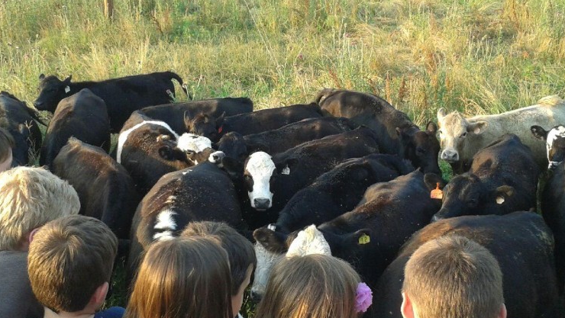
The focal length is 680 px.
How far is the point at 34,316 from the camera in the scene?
10.1ft

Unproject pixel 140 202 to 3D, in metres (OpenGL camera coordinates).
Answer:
(-1.21, -0.37, -5.80)

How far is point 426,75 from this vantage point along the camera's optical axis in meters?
9.79

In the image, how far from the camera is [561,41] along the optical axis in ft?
34.7

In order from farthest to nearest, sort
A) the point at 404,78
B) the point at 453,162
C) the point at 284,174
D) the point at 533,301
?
1. the point at 404,78
2. the point at 453,162
3. the point at 284,174
4. the point at 533,301

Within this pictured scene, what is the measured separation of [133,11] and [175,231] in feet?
29.5

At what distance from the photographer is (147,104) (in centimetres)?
939

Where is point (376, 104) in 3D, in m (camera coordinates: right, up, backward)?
(1.15, 0.67, -8.41)

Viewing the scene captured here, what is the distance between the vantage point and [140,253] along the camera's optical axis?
5083 mm

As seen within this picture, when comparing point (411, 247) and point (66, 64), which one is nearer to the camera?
point (411, 247)

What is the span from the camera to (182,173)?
19.6 feet

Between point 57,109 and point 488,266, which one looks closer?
point 488,266

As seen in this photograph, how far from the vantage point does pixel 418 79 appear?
9.42 m

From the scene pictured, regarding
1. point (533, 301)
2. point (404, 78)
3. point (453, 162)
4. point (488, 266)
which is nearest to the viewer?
point (488, 266)

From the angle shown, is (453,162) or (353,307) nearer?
(353,307)

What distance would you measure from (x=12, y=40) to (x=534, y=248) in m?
11.0

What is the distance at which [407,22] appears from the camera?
12.1 meters

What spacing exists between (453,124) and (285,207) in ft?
9.77

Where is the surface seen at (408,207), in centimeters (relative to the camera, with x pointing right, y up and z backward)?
(103, -39, -558)

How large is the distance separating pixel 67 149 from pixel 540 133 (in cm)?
505

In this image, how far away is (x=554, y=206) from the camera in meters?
6.21

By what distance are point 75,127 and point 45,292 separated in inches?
198

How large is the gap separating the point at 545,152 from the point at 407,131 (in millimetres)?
1651
